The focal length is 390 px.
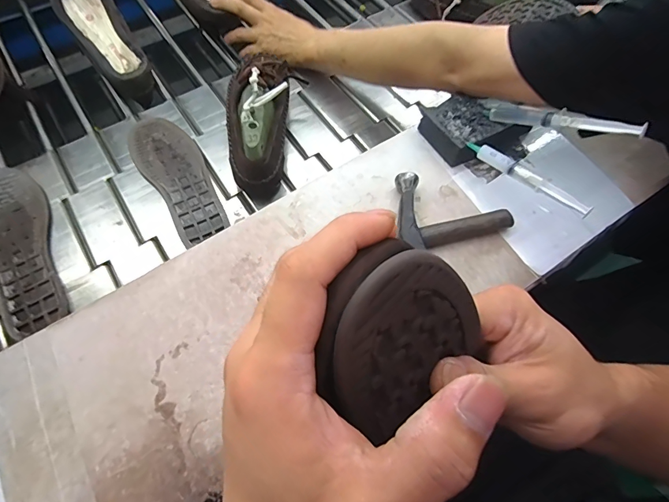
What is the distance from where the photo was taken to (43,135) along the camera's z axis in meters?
0.58

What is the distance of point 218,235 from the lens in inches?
17.79

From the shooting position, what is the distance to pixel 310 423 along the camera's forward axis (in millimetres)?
134

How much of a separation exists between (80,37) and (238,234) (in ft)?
1.50

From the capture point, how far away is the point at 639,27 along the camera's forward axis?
387 mm

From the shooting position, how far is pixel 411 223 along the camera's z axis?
0.44 m

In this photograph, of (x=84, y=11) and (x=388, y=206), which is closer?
(x=388, y=206)

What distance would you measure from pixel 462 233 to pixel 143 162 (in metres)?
0.44

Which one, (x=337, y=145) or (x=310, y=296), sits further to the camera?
(x=337, y=145)

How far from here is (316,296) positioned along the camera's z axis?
0.14 meters

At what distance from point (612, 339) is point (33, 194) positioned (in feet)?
3.33

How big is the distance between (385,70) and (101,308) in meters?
0.46

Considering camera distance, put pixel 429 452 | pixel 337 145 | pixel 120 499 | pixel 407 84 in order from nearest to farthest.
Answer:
pixel 429 452
pixel 120 499
pixel 407 84
pixel 337 145

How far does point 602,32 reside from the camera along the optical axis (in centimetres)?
40.9

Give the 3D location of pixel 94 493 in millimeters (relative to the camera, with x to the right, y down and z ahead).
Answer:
(-206, 208, 325)

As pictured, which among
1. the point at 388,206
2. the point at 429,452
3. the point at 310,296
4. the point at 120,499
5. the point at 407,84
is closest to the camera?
the point at 429,452

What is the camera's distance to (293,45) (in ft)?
2.08

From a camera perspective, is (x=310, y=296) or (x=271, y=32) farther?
(x=271, y=32)

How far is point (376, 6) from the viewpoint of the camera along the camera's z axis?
0.80 metres

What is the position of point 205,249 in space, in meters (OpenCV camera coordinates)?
(-0.148, -0.002, 0.444)

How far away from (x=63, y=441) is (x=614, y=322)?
0.90 m

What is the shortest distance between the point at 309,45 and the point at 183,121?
0.742 feet

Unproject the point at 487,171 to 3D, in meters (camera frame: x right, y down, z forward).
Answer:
(0.190, -0.098, 0.504)
